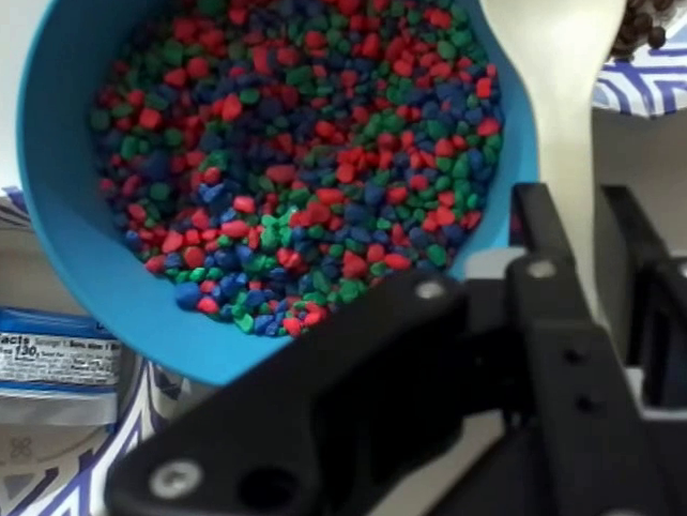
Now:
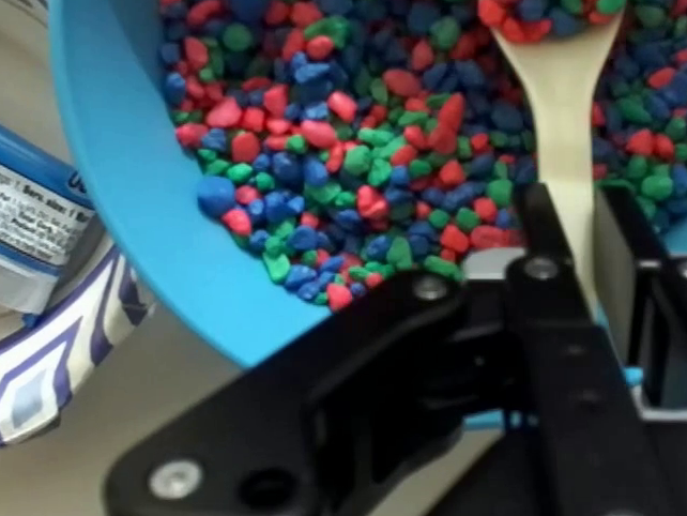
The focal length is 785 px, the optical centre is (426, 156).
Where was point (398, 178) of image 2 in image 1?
[299, 234]
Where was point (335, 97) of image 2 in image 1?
[237, 201]
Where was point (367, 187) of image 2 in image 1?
[282, 249]
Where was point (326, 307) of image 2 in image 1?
[288, 334]
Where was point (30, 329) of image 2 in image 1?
[114, 434]
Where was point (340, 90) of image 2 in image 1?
[239, 195]
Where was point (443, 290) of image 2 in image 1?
on the gripper
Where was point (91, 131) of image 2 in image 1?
[89, 289]
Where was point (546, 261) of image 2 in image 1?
on the gripper
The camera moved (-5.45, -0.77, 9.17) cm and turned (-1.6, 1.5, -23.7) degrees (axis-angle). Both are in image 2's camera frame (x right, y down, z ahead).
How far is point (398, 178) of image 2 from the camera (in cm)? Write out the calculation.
In image 1: (299, 234)
Lens distortion: small
Corrected for the turn = (299, 234) rotated by (1.6, -1.5, 23.7) degrees = (262, 151)
Shift in x = 262 - 398 = -136 px
Pixels from centre = 262 - 426 = -164 px
Depth = (focal length × move right - pixels from centre × move ahead) / shift = (785 × (-5.45) - (-164) × 9.17) / (-136) = (-4278.25 - (-1503.88)) / (-136) = -2774.37 / (-136) = 20.4 cm
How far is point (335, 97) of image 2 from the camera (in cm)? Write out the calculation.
In image 1: (237, 201)
Lens distortion: small
Corrected for the turn = (237, 201) rotated by (1.6, -1.5, 23.7) degrees = (218, 95)
Shift in x = 218 - 335 = -117 px
Pixels from centre = 218 - 426 = -208 px
Depth = (focal length × move right - pixels from centre × move ahead) / shift = (785 × (-5.45) - (-208) × 9.17) / (-117) = (-4278.25 - (-1907.36)) / (-117) = -2370.89 / (-117) = 20.3 cm
